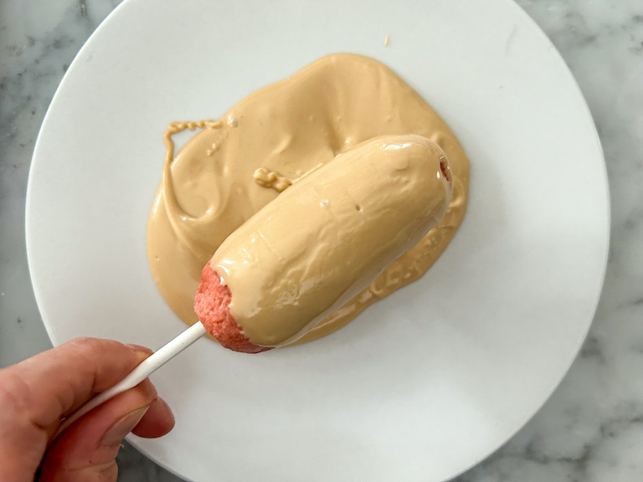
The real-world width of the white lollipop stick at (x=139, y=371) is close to 0.5 centimetres.
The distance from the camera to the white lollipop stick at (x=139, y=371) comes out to 22.2 centimetres.
